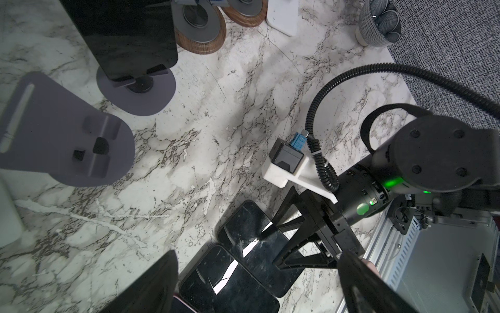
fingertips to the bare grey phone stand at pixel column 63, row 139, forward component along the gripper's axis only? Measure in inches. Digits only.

2.6

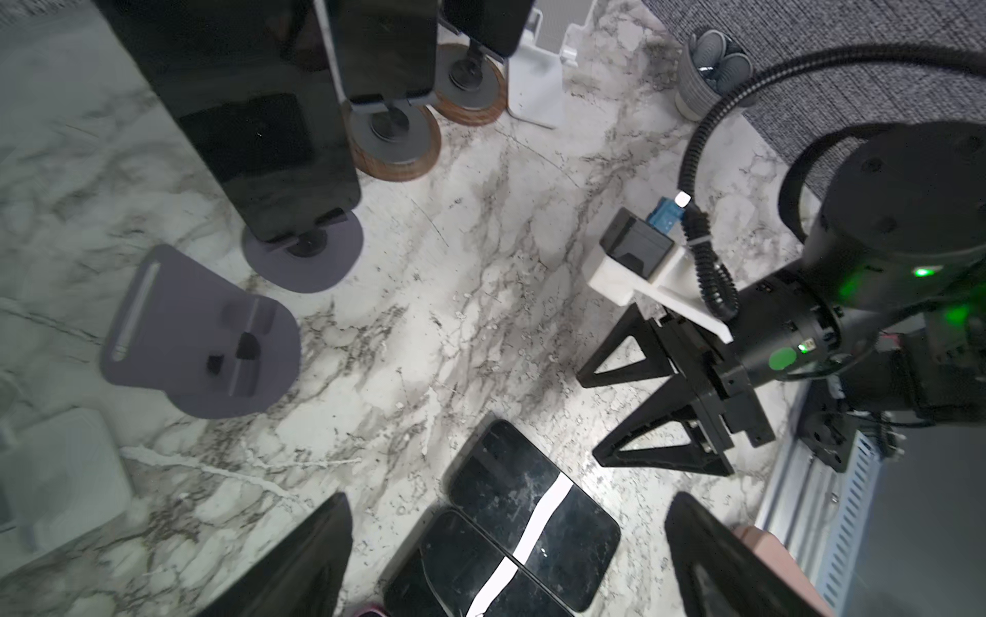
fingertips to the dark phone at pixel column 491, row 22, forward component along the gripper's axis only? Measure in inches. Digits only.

12.2

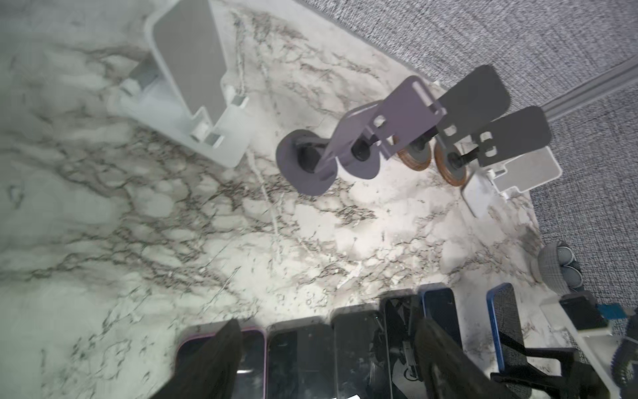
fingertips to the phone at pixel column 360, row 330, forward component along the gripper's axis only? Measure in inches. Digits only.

4.2

